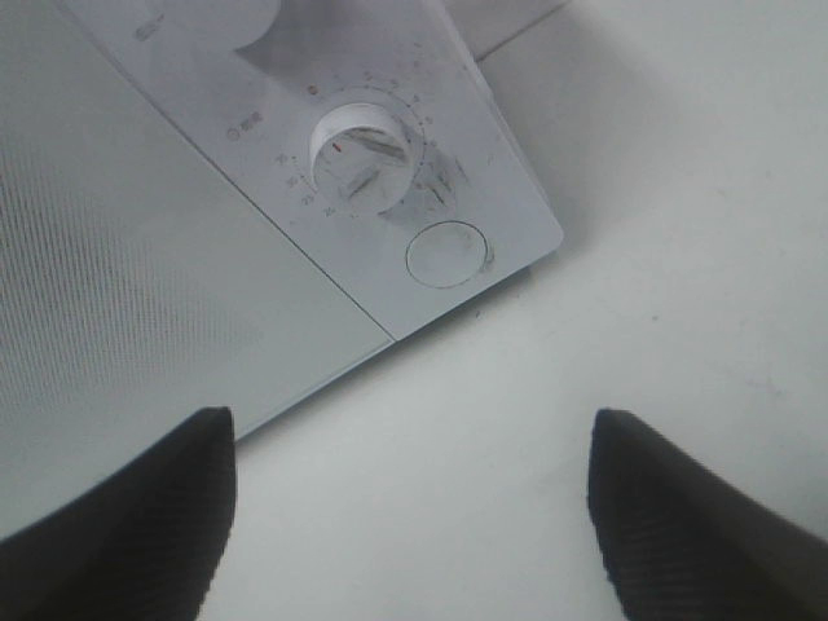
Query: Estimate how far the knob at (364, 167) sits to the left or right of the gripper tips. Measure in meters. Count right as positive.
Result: -0.015
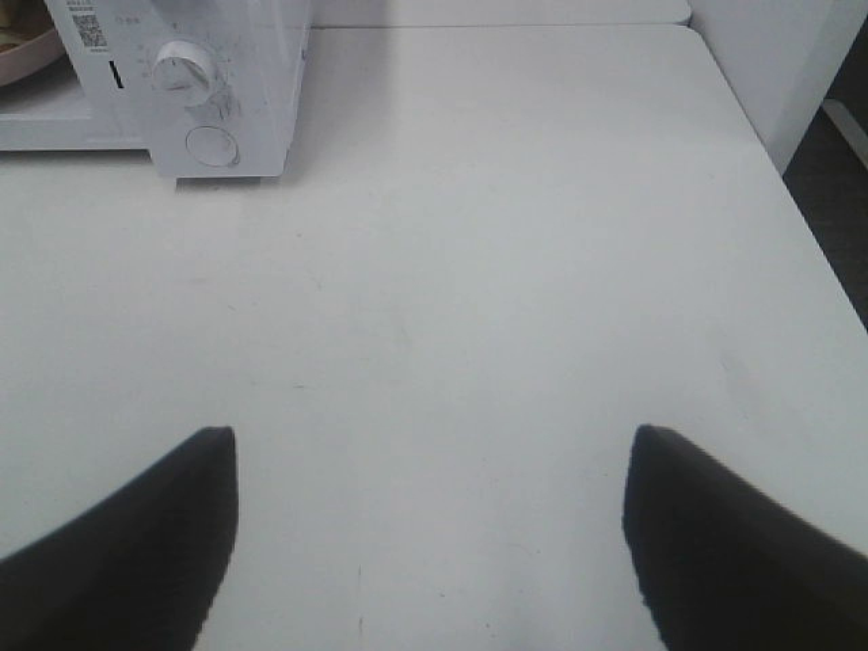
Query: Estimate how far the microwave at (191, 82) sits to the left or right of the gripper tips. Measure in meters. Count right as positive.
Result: -0.145
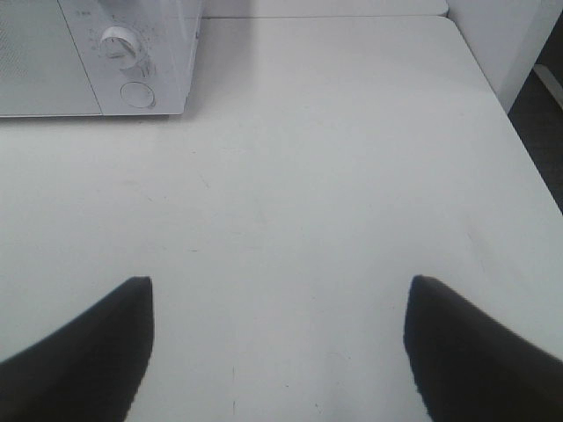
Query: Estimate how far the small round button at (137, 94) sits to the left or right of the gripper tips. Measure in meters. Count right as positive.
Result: -0.151
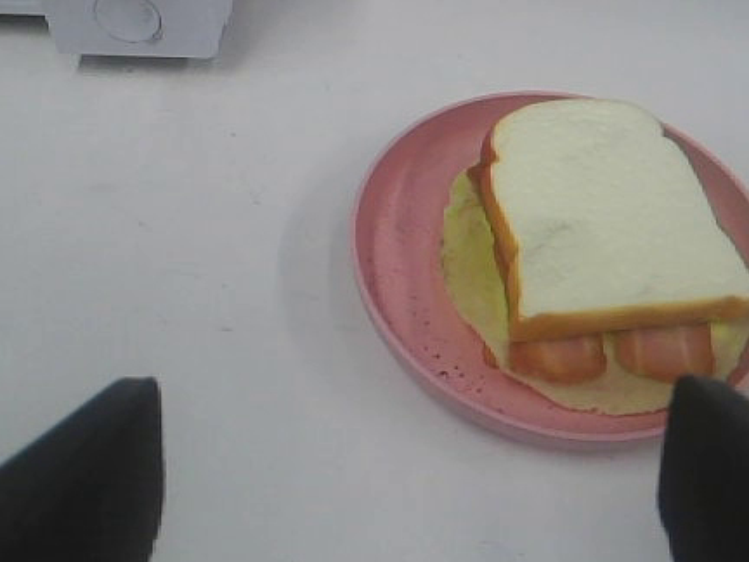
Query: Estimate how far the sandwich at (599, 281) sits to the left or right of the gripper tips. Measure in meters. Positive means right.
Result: +0.084
